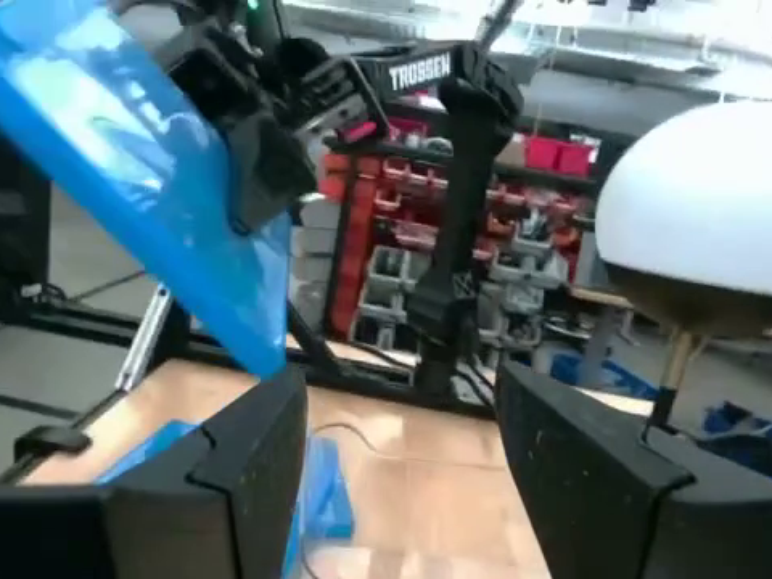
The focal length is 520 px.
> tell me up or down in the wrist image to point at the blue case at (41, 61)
up
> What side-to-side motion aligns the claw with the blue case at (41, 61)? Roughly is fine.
left: 12 cm
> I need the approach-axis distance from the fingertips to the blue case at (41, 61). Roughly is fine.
about 10 cm
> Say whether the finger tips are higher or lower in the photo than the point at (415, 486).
higher
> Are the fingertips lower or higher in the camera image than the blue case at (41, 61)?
lower
